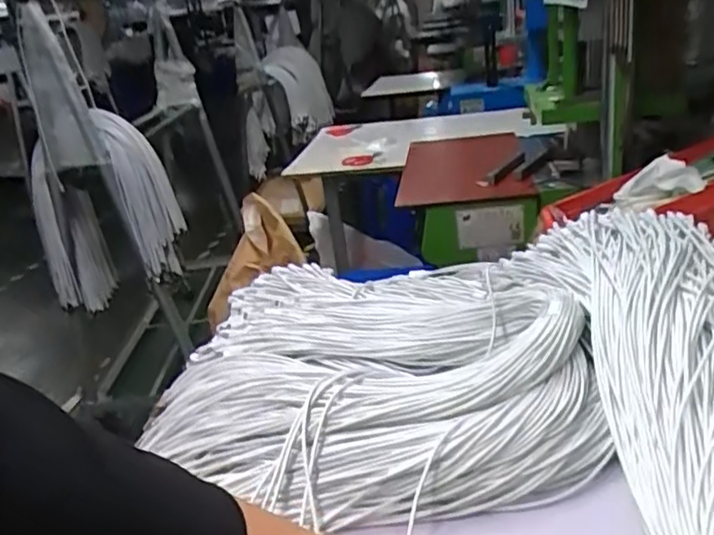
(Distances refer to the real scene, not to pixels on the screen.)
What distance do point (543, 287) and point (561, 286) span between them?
1.34 inches

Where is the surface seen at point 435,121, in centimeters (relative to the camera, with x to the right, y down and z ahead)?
(22.4, -41.8, 186.3)

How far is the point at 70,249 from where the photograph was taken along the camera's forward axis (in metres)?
1.915

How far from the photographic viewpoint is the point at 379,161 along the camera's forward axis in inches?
63.11

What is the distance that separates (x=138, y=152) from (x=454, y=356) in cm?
136.4

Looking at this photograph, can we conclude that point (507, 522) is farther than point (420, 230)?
No

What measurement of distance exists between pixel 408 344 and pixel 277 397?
18.7 centimetres

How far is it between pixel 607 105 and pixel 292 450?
2.830 ft

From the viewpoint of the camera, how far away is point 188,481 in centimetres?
31.6

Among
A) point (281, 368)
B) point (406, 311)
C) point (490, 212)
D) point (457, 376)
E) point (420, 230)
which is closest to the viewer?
point (457, 376)

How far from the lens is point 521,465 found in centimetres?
54.3

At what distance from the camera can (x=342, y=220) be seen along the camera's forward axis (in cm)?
210.2

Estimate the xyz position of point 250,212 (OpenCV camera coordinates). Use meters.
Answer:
(-0.339, -0.176, 2.095)

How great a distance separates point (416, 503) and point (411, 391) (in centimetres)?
10.6

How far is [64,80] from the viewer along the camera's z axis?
5.410ft

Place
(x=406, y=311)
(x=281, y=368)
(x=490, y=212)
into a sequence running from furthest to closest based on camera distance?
(x=490, y=212), (x=406, y=311), (x=281, y=368)

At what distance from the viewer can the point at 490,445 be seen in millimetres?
547

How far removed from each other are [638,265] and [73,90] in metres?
1.527

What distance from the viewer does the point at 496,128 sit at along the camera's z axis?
1.455m

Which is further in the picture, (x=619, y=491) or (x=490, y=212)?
(x=490, y=212)

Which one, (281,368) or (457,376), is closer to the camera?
(457,376)

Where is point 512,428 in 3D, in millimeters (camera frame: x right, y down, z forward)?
(133, 138, 554)

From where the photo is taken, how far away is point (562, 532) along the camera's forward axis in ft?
1.793
